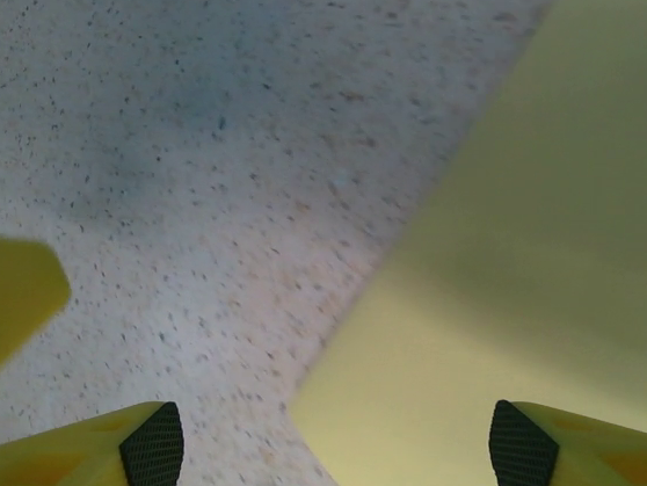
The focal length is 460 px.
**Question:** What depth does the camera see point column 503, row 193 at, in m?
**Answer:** 0.147 m.

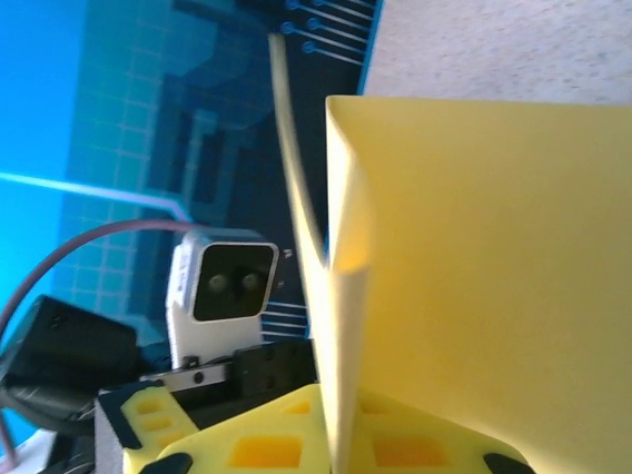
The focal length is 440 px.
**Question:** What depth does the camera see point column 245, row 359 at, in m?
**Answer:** 0.224 m.

